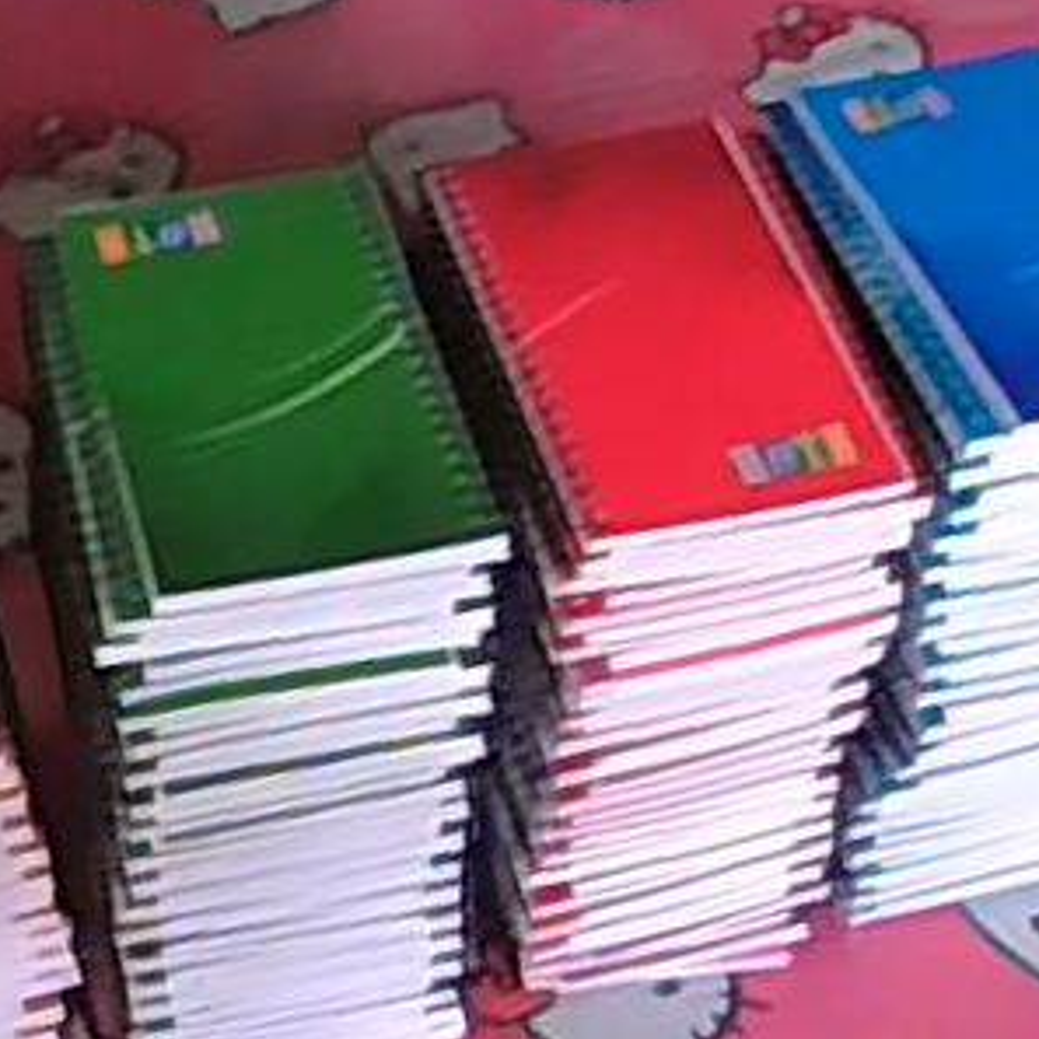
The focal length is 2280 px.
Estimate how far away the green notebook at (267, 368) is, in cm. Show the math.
Edge pixels: (65, 425), (439, 356)
Real size ≈ 8.9 cm
Size in pixels = √((439 − 65)² + (425 − 356)²) = 380 px
Depth = focal length × real size ÷ size in pixels = 2280 × 8.9 ÷ 380 = 53.4 cm
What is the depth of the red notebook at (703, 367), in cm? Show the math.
Edge pixels: (599, 136), (741, 522)
Real size ≈ 10.0 cm
Size in pixels = √((741 − 599)² + (522 − 136)²) = 411 px
Depth = focal length × real size ÷ size in pixels = 2280 × 10.0 ÷ 411 = 55.5 cm
